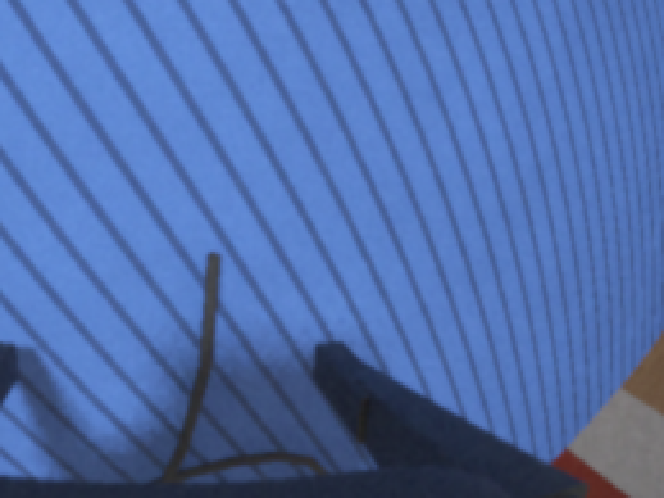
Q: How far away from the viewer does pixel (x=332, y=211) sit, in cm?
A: ~17.3 centimeters
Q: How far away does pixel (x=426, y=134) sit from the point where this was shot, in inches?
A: ~7.2 inches
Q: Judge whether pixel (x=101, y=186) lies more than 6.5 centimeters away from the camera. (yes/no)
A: Yes
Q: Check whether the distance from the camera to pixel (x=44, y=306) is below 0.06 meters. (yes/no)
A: No
